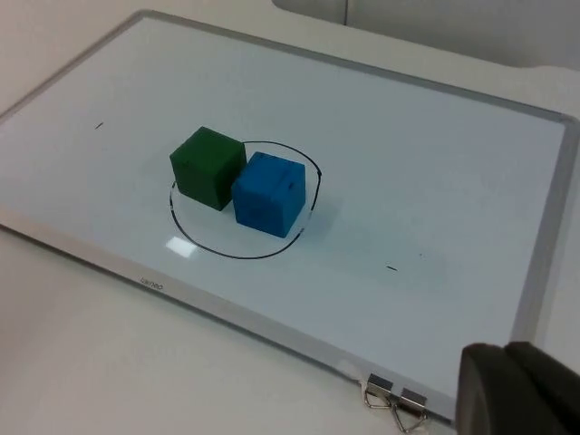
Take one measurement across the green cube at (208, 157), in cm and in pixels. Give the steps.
Physical span ≈ 6.6 cm
Endpoints: (191, 198), (219, 133)
Apparent span = √((219 - 191)² + (198 - 133)²) = 71 px
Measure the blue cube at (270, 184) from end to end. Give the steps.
Physical span ≈ 6.8 cm
Endpoints: (256, 230), (280, 157)
Apparent span = √((280 - 256)² + (230 - 157)²) = 77 px
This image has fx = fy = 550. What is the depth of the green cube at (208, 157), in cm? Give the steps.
Distance = focal length × physical span / apparent span = 550 × 6.6 / 71 = 51.1 cm
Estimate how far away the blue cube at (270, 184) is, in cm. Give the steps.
Distance = focal length × physical span / apparent span = 550 × 6.8 / 77 = 48.6 cm
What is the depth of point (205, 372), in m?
0.418
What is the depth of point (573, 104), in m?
0.629
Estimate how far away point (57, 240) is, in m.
0.505
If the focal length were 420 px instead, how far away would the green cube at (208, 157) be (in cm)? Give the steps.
Distance = focal length × physical span / apparent span = 420 × 6.6 / 71 = 39.0 cm
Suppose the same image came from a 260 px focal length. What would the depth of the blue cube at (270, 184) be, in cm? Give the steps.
Distance = focal length × physical span / apparent span = 260 × 6.8 / 77 = 23.0 cm
